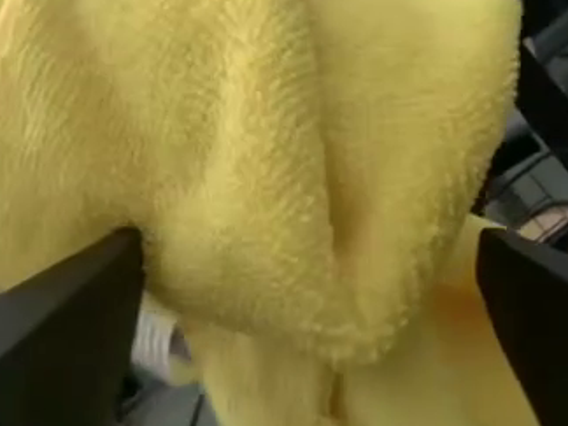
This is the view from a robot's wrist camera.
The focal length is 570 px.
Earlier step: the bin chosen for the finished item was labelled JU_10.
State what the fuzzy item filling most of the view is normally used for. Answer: It is normally used for wiping, cleaning or drying things.
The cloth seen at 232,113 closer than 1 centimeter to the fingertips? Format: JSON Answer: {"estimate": false}
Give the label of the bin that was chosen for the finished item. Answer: JU_10
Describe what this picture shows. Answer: A fuzzy yellow cloth fills most of a close-up view between two dark gripper fingers, with blurry grey and black clutter behind it.
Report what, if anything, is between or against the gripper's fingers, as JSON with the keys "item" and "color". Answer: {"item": "cloth", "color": "yellow"}
